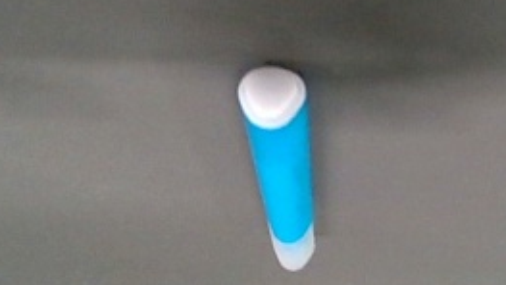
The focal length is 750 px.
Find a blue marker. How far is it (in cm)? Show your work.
Pixel: (279, 180)
Endpoints: (257, 174), (313, 160)
Span in the image = sqrt((313 - 257)^2 + (174 - 160)^2) = 58 px
Physical span ≈ 1.5 cm
Depth = focal length * physical span / span in the image = 750 * 1.5 / 58 = 19.4 cm
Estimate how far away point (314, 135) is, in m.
0.202
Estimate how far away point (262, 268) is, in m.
0.321
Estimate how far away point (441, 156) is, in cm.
21.1
